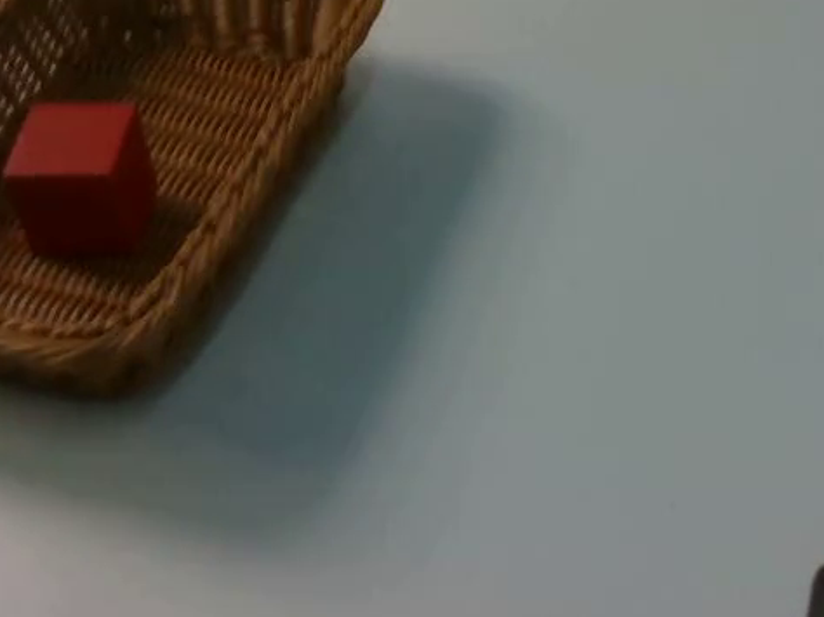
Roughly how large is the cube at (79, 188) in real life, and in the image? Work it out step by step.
Physical size ≈ 7.3 cm
Opposite edges: (79, 103), (79, 254)
Apparent size = 254 − 103 = 151 px
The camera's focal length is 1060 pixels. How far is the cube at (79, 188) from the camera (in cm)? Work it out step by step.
Depth = focal length × physical size ÷ apparent size = 1060 × 7.3 ÷ 151 = 51.2 cm
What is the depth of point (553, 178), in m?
0.568
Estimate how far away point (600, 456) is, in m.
0.454
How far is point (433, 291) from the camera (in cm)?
51.6
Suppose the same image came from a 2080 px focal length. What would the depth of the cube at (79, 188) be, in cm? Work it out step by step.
Depth = focal length × physical size ÷ apparent size = 2080 × 7.3 ÷ 151 = 100.6 cm
